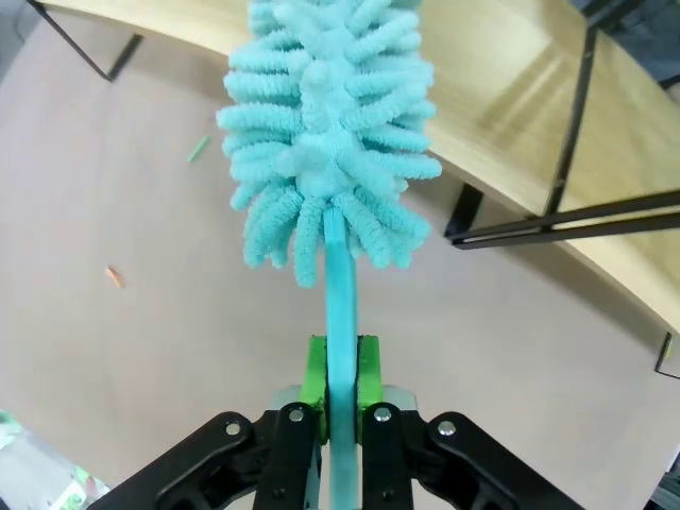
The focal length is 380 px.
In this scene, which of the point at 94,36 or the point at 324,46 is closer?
the point at 324,46

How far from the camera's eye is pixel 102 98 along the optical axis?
337 mm

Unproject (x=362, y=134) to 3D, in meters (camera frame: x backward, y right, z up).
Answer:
(-0.106, 0.006, 0.037)

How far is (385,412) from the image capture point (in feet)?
0.32

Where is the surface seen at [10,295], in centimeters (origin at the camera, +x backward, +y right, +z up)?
(-32.8, -38.7, -3.9)

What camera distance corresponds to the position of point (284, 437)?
3.59 inches

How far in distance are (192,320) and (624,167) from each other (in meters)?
0.40

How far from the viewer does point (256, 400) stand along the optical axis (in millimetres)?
358

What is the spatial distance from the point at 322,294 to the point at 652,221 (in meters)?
0.28

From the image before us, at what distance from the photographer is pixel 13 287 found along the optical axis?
32.8cm

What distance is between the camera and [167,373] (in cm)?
34.9

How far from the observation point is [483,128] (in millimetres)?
213

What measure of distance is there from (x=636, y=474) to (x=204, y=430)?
68.2 cm

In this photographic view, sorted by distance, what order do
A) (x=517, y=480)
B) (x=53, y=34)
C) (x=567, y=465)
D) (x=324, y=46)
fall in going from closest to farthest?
(x=517, y=480)
(x=324, y=46)
(x=53, y=34)
(x=567, y=465)

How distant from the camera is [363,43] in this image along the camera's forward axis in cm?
10.1

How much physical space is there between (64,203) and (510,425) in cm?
55.7

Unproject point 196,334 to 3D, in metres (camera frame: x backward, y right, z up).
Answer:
(-0.352, -0.141, -0.069)

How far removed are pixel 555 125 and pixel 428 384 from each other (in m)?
0.27

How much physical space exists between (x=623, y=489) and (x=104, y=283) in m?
0.78

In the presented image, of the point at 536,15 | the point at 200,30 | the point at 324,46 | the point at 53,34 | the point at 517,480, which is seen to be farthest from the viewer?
the point at 53,34

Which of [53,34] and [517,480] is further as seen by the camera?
[53,34]

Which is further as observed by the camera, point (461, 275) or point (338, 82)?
point (461, 275)

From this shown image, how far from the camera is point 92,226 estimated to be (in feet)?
1.11
